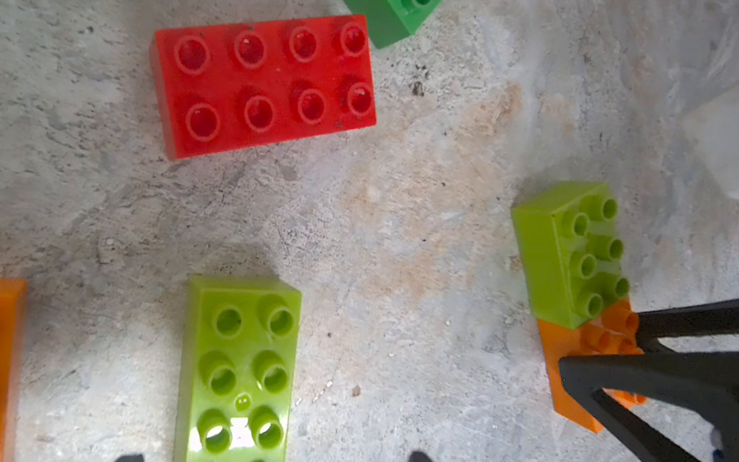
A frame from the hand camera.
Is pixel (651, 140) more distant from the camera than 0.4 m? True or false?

false

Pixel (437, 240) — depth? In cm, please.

18.0 cm

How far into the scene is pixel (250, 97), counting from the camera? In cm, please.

11.7 cm

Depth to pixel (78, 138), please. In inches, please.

4.4 in

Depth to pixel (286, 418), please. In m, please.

0.134 m

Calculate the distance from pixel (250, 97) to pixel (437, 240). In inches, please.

3.6 in

